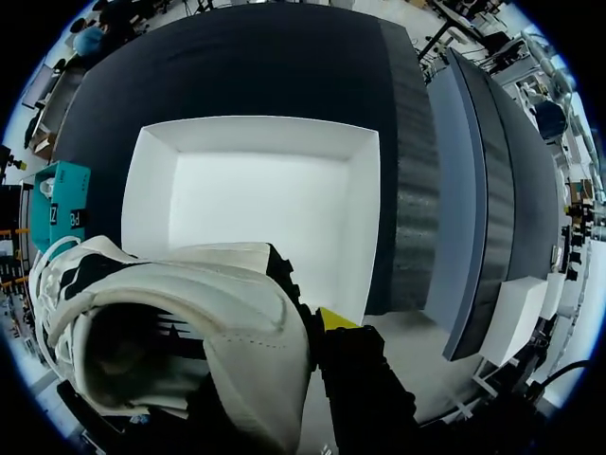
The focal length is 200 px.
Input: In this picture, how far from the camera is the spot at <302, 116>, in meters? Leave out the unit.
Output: 0.369
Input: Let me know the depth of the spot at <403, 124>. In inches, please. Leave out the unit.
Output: 15.1
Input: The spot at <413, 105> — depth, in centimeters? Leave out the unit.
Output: 38.2
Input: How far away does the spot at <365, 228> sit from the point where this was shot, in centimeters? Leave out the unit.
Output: 27.6
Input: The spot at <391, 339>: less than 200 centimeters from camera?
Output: yep
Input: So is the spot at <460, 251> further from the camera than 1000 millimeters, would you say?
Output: nope
